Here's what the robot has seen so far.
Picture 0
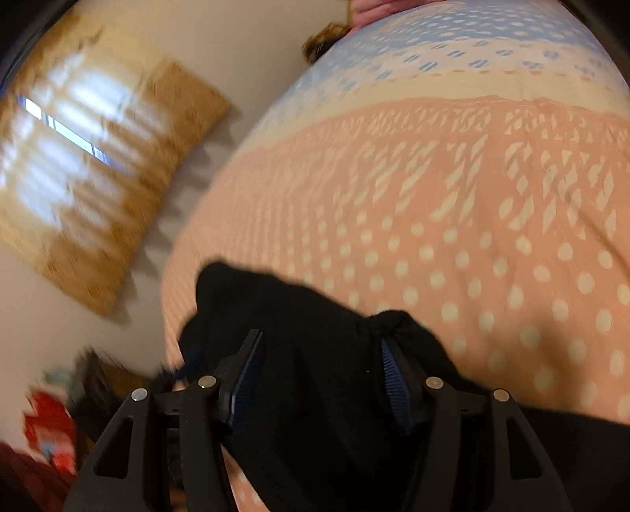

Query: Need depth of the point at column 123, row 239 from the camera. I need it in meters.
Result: 1.021 metres
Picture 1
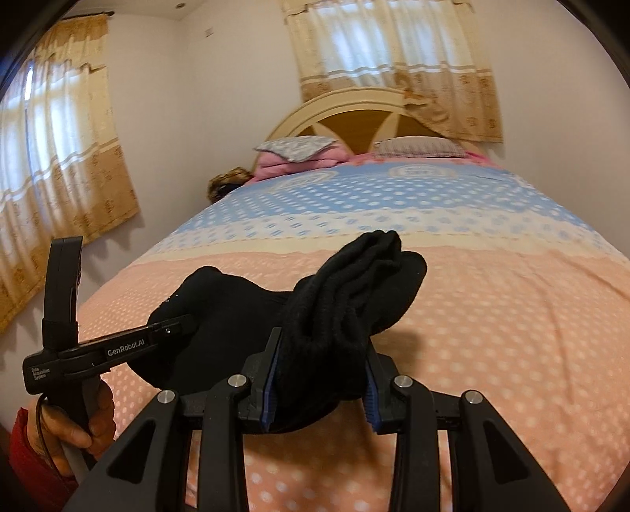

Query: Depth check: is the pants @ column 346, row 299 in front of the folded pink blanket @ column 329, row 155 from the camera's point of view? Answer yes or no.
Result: yes
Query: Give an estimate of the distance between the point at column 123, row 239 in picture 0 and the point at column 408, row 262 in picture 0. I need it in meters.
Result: 1.437 metres
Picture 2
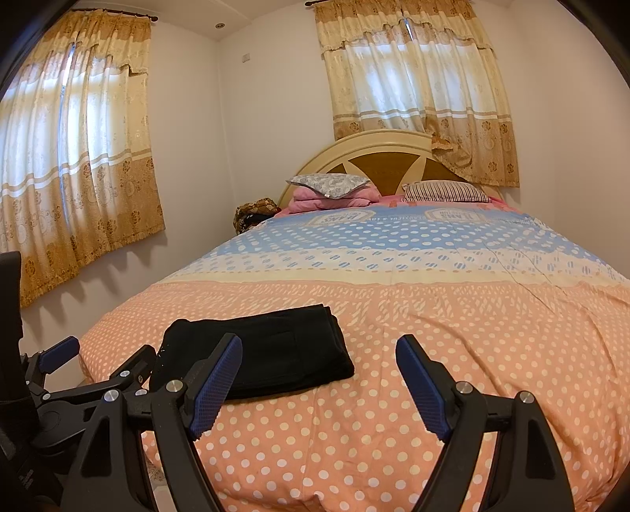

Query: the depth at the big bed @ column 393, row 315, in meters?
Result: 0.382 metres
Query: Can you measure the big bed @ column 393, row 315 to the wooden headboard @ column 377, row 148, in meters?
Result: 1.684 metres
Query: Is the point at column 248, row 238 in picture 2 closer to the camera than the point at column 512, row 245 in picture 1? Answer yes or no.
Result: no
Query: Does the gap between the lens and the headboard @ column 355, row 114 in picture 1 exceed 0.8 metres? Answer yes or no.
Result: yes
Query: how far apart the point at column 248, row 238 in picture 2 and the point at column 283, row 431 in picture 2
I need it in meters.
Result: 0.992 metres
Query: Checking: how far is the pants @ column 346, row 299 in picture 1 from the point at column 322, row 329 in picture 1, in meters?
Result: 0.022 metres
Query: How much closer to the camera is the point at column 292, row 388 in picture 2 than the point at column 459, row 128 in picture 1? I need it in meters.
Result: 1.030 metres
